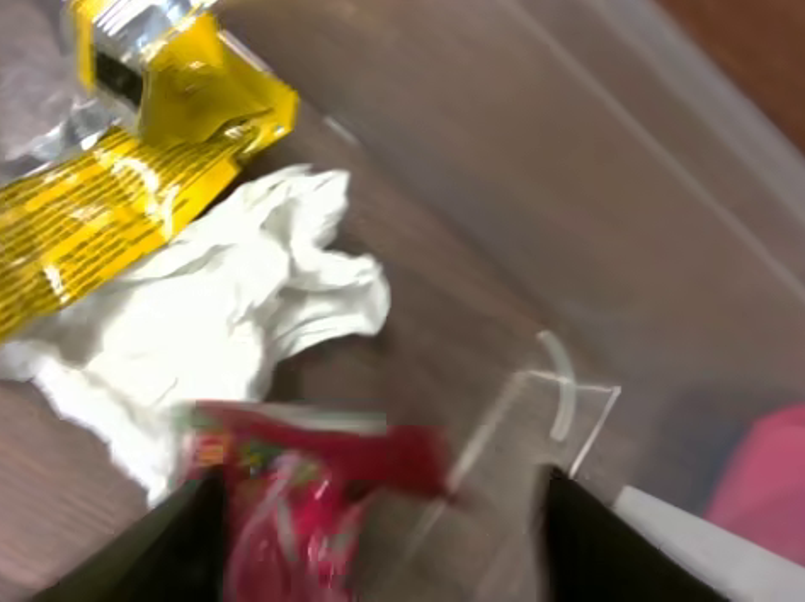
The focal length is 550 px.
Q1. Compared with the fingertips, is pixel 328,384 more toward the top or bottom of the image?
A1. Pixel 328,384 is closer to the top edge than the fingertips.

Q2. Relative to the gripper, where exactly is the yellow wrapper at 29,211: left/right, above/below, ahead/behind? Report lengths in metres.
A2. Relative to the jaws and in their own frame, the yellow wrapper at 29,211 is 0.081 m to the left, 0.035 m up and 0.050 m forward.

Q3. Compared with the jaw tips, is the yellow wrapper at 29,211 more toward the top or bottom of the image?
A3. The yellow wrapper at 29,211 is closer to the top edge than the jaw tips.

